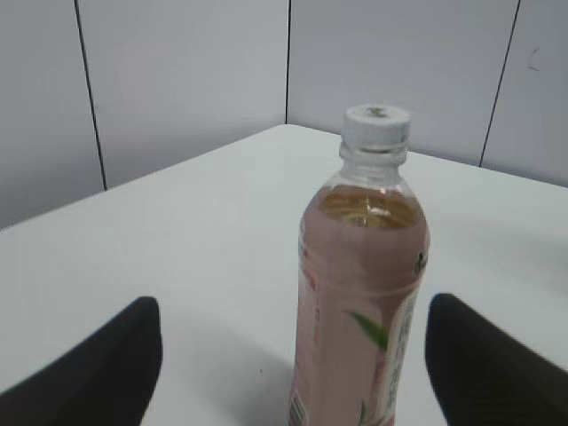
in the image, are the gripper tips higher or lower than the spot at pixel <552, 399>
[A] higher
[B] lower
A
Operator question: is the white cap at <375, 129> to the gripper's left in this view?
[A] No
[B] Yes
A
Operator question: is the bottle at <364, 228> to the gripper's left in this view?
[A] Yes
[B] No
B
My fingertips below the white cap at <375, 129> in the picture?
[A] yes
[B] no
A
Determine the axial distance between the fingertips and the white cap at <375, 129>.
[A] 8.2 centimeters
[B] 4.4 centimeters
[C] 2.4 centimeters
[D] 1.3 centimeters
A
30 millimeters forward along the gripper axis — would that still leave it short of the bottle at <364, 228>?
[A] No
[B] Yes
B
